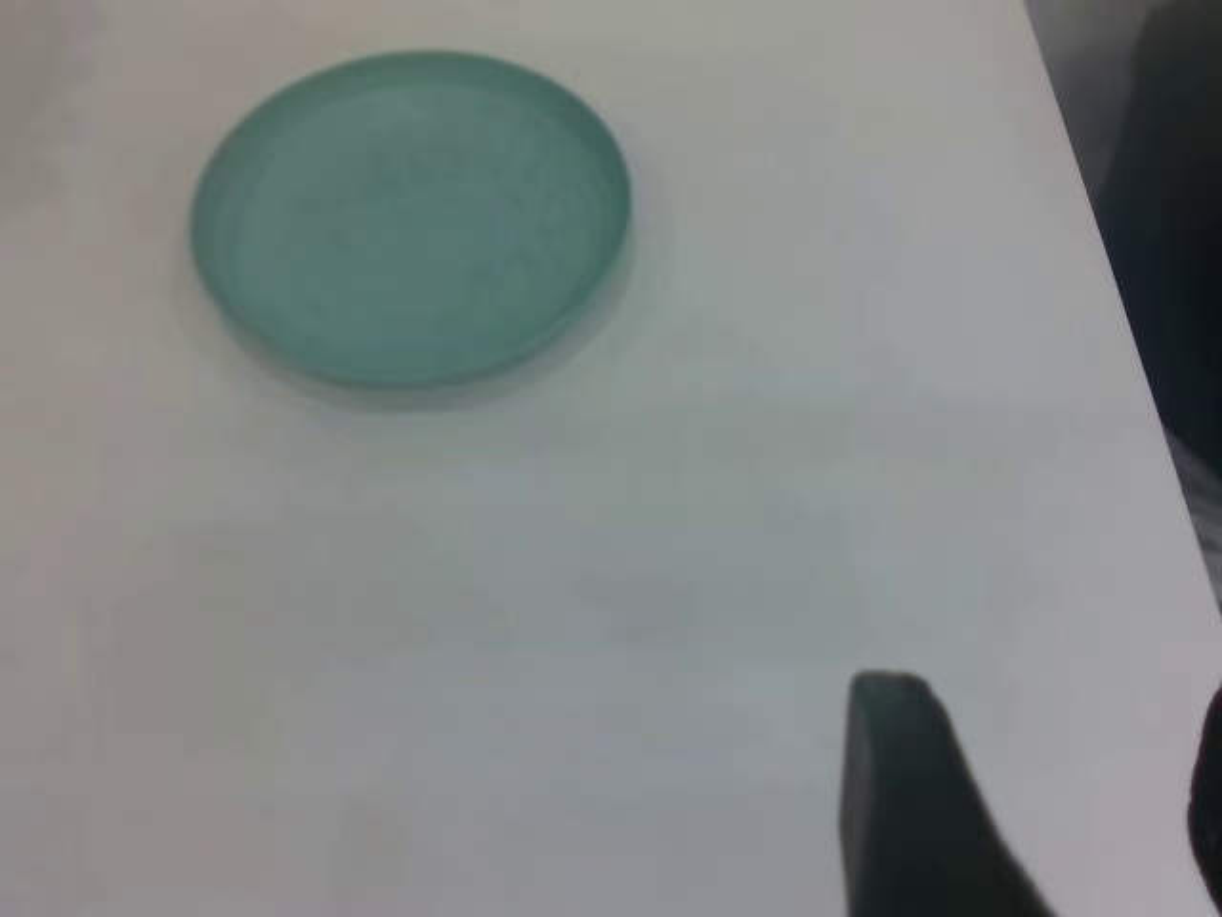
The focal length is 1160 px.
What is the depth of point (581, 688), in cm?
44.8
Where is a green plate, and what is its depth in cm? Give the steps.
Location: (409, 220)
Edges: (193, 219), (627, 219)
Apparent size = 627 − 193 = 434 px
Physical size ≈ 20.4 cm
Distance from the camera = focal length × physical size ÷ apparent size = 1160 × 20.4 ÷ 434 = 54.5 cm
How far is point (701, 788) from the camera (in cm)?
42.9
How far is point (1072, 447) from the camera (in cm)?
50.4
